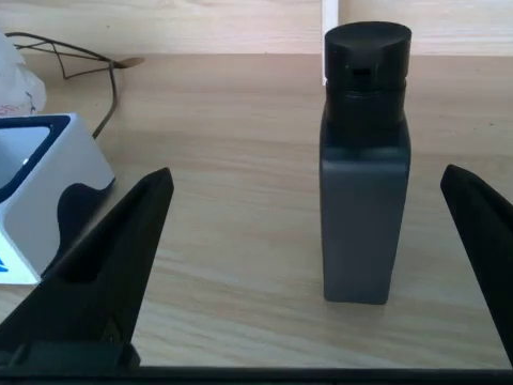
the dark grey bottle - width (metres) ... 0.033
